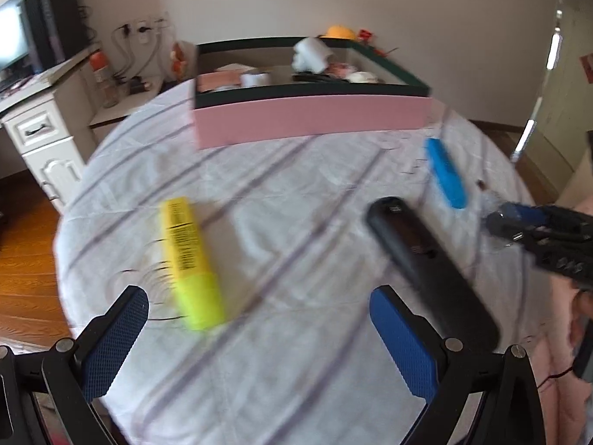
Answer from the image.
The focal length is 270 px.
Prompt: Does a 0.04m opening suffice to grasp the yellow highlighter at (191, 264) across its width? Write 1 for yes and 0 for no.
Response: 1

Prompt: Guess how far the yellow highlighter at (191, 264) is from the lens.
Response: About 16cm.

